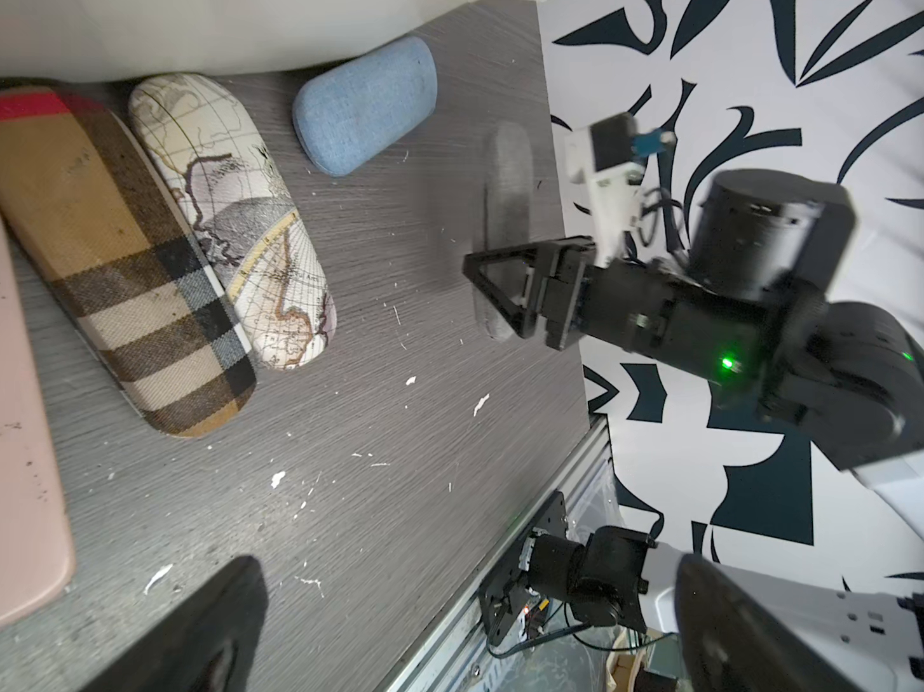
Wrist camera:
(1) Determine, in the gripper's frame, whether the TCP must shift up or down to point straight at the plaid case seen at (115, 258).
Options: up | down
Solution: up
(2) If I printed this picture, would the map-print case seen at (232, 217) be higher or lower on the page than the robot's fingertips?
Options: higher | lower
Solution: higher
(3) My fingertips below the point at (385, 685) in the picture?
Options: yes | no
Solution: no
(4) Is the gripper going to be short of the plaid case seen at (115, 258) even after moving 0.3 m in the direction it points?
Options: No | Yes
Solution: No
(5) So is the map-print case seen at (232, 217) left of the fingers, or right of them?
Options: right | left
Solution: left
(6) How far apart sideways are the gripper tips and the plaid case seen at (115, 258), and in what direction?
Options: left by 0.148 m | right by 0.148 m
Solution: left by 0.148 m
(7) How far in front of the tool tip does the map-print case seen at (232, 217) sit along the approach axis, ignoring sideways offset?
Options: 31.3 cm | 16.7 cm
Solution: 16.7 cm
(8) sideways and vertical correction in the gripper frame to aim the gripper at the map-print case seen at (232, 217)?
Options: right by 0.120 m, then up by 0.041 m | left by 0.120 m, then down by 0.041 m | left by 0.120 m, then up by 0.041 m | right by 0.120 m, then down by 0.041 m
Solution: left by 0.120 m, then up by 0.041 m
